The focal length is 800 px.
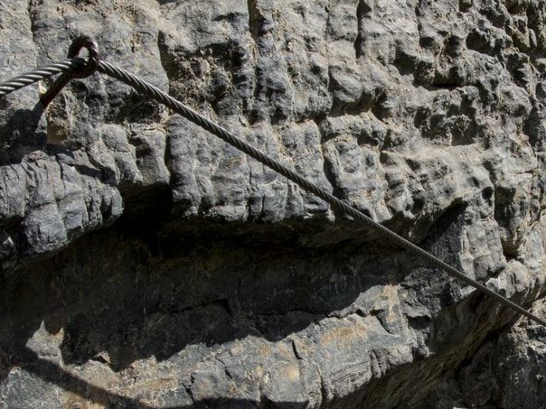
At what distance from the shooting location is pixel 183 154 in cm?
528

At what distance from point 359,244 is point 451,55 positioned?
1.91 m

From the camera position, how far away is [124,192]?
516 centimetres

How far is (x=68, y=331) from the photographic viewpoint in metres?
5.31

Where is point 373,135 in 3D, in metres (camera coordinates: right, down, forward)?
(0.79, -0.53, 6.25)

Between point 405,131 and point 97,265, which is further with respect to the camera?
point 405,131

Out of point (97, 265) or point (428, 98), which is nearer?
point (97, 265)

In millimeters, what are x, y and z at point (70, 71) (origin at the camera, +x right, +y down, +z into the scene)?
(-1059, -717, 4800)

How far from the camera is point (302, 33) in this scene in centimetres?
592

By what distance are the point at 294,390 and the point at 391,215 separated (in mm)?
1545

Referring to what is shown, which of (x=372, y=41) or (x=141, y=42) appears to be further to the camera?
(x=372, y=41)

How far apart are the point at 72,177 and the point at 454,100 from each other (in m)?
3.39

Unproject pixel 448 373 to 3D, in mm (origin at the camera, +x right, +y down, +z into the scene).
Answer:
(1642, 1585, 7308)

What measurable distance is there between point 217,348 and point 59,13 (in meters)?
2.33

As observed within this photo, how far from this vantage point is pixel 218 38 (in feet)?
18.2

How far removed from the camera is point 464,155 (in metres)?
6.91

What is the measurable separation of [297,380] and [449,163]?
7.47 feet

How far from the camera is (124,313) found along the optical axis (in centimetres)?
552

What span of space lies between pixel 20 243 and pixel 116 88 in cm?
108

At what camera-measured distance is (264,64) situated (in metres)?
5.68

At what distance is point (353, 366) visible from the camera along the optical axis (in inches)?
237
